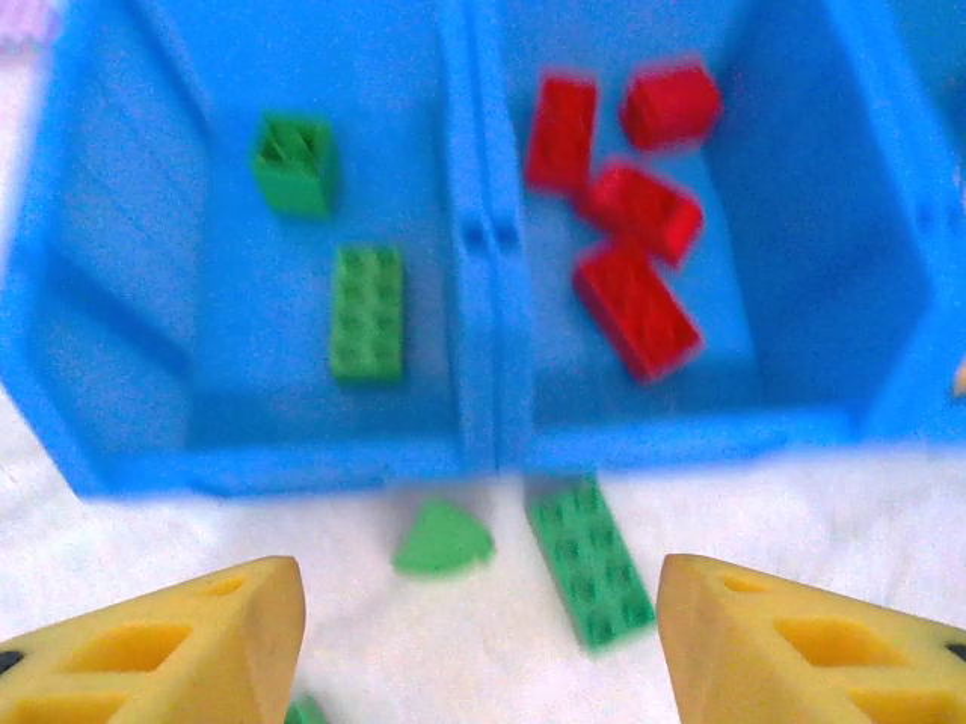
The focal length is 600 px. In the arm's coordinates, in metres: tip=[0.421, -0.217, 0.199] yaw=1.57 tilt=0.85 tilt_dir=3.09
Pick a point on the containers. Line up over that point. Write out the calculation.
Containers: at (480, 243)
Where the gripper would land: (454, 602)
Gap right in the picture ~ 0.005 m
Gap up in the picture ~ 0.105 m
Picture right, in the arm's axes = (cos(yaw), sin(yaw)) = (cos(1.57), sin(1.57)) = (0.001, 1.000)
Picture up, in the arm's axes = (-sin(yaw), cos(yaw)) = (-1.000, 0.001)
Move = gap right * picture right + gap up * picture up = 0.005 * (0.001, 1.000) + 0.105 * (-1.000, 0.001) = (-0.105, 0.005) m
New position = tip + move = (0.421, -0.217) + (-0.105, 0.005) = (0.316, -0.212) m
Length of the move = sqrt((-0.105)**2 + 0.005**2) = 0.105 m
Lined up before the move (within 0.02 m)? 0.105 >= 0.02, so no
